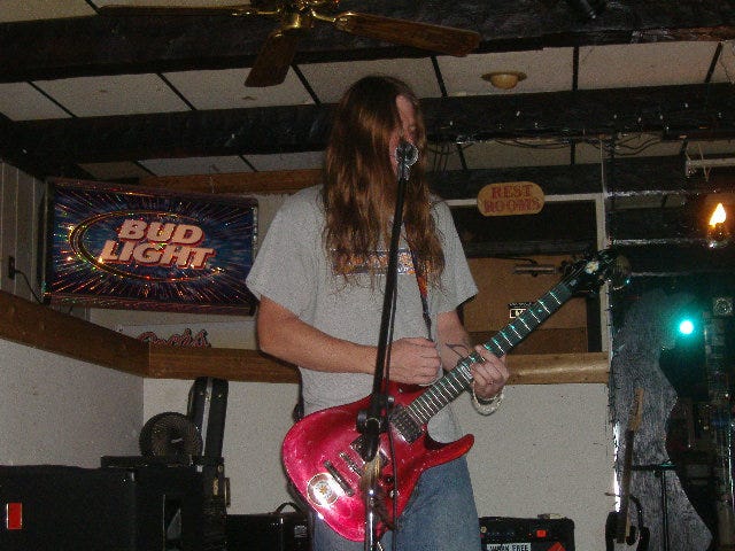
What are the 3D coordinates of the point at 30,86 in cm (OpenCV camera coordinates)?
(-234, -131, 683)

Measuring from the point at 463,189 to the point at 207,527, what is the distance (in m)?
4.96

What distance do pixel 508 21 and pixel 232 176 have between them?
4047mm

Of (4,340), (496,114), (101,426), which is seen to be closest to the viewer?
(4,340)

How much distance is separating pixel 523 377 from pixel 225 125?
115 inches

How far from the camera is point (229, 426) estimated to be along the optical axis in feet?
18.2

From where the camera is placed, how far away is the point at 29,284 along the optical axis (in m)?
7.89

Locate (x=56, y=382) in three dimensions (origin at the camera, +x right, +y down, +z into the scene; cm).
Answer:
(-129, 45, 409)

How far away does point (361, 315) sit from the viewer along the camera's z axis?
2309mm

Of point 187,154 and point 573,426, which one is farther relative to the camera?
point 187,154

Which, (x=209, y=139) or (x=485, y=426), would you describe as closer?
(x=485, y=426)

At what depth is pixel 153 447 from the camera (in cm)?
459

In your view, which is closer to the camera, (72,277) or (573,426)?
(573,426)

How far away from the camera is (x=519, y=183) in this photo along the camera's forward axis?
798 centimetres

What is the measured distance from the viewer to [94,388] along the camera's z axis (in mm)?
4504

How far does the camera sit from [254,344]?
8352mm

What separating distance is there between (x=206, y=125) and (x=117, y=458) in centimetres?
371

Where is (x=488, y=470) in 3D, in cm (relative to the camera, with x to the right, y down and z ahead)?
(71, 114, 575)

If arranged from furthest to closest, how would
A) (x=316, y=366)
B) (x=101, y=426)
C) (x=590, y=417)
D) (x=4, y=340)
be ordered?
(x=590, y=417) → (x=101, y=426) → (x=4, y=340) → (x=316, y=366)

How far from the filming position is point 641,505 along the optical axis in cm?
654

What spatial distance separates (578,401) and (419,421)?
3.70 metres

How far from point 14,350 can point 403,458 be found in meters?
2.04

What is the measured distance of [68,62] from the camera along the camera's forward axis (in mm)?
5605
